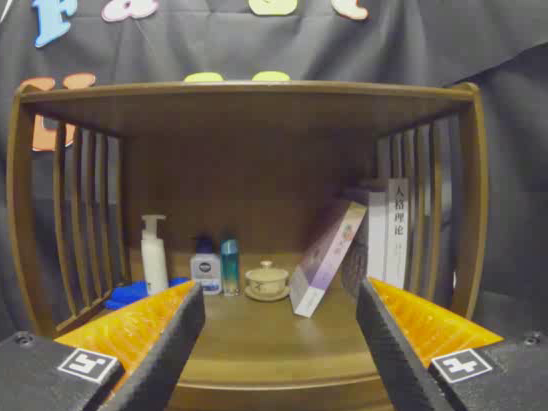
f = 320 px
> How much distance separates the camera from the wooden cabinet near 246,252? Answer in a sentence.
The wooden cabinet near 246,252 has a depth from the camera of 649 mm.
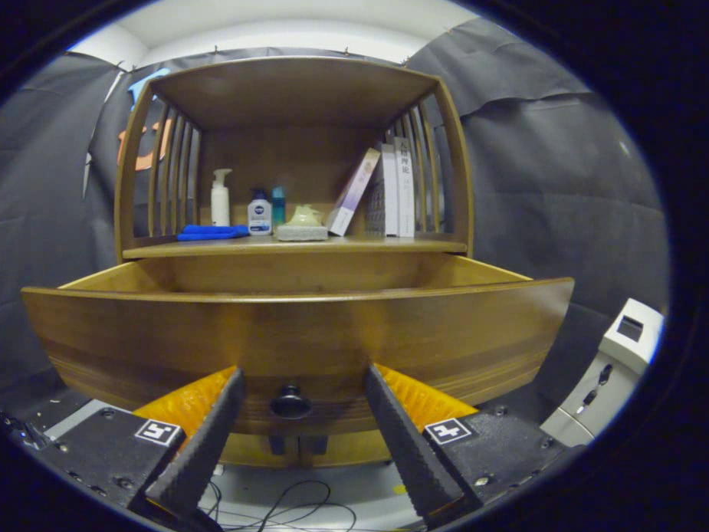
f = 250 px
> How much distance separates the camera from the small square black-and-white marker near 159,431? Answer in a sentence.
The small square black-and-white marker near 159,431 has a depth from the camera of 44 mm.
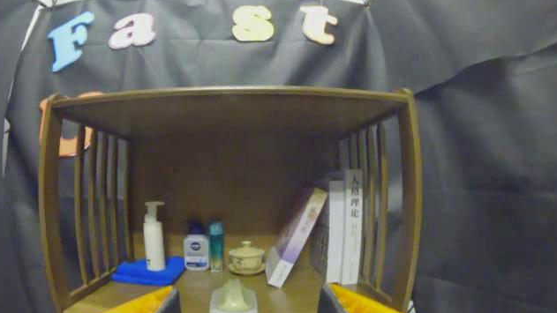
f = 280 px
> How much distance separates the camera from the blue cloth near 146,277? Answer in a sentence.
The blue cloth near 146,277 has a depth from the camera of 494 mm.
